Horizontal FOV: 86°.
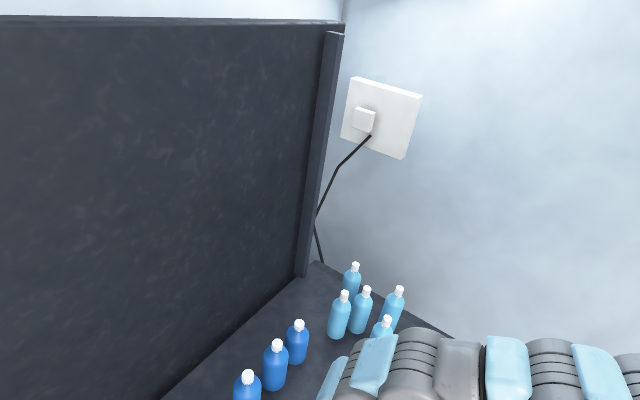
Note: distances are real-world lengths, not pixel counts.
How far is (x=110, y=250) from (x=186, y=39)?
1.454 ft

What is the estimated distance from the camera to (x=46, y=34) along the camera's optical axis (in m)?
0.477

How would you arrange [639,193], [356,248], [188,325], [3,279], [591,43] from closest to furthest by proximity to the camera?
[3,279], [188,325], [591,43], [639,193], [356,248]

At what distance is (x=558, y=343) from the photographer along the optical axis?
0.335 metres

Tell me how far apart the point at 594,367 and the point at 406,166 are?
1655 mm

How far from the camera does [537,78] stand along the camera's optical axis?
1425mm

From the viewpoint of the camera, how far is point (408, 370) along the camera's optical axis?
13.74 inches

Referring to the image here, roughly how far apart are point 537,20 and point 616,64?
0.326 m

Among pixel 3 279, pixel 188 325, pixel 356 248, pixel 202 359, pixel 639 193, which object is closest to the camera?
pixel 3 279

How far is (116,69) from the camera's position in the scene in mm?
571

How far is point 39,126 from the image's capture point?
0.513 metres

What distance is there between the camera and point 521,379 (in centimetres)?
30.1

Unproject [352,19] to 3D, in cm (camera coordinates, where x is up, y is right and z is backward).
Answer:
(91.8, 16.5, -175.8)

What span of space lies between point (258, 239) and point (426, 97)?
1.109 metres

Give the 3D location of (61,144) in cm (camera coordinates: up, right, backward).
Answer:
(8.8, -40.9, -54.8)

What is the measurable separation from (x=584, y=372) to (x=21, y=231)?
751 millimetres

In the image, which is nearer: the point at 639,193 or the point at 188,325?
the point at 188,325

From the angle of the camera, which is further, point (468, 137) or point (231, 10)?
point (468, 137)

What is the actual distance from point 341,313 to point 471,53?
1.240 meters

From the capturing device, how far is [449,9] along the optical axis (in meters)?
1.505

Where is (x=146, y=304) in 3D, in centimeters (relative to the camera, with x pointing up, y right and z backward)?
(-25.6, -42.5, -84.7)

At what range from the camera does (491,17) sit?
143.3 cm

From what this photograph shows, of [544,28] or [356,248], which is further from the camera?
[356,248]
